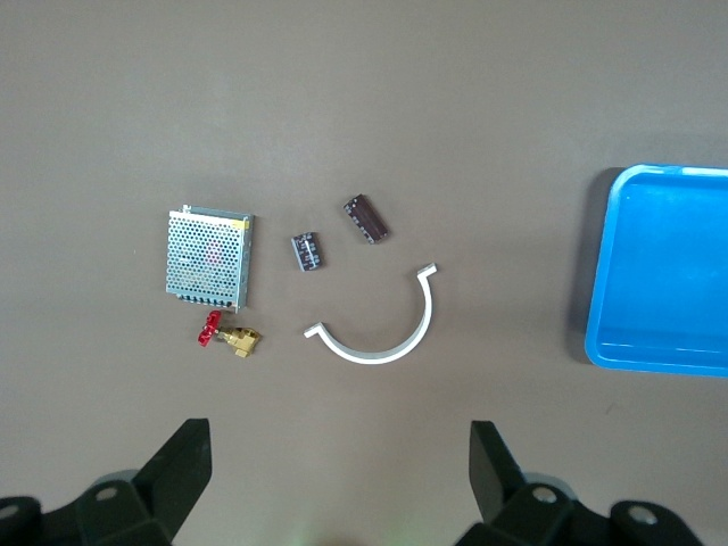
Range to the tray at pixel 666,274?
577 mm
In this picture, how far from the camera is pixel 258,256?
604 mm
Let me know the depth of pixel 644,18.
521 mm
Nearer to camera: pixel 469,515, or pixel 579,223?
pixel 579,223
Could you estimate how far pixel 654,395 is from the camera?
613 mm
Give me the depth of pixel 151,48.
556 mm
